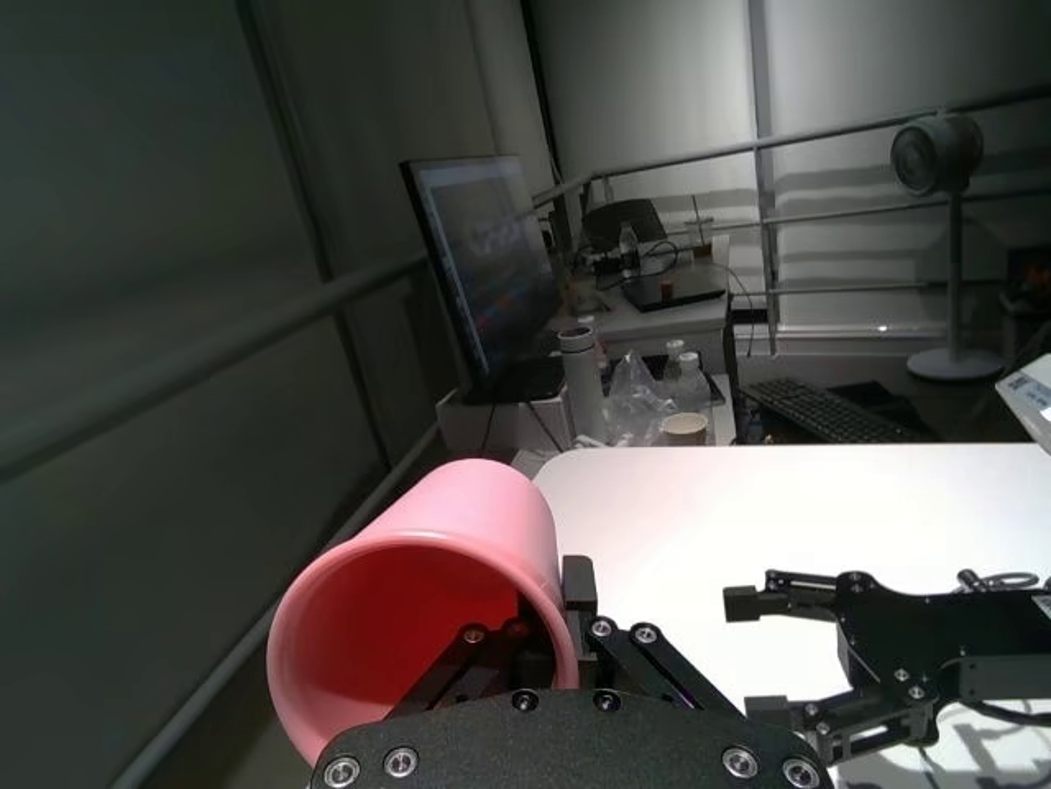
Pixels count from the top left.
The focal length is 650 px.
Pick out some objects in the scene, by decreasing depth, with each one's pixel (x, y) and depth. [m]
1. black chair: [601, 227], 2.670 m
2. standing fan: [936, 153], 2.183 m
3. clear plastic bottle: [628, 239], 2.082 m
4. black laptop: [698, 281], 1.671 m
5. white box: [462, 426], 1.248 m
6. black keyboard: [821, 413], 1.171 m
7. clear plastic bottle: [674, 347], 1.138 m
8. clear plastic bag: [637, 405], 1.135 m
9. black computer monitor: [477, 219], 1.120 m
10. clear plastic bottle: [692, 392], 1.107 m
11. gray thermos bottle: [577, 344], 1.102 m
12. paper cup: [680, 428], 0.981 m

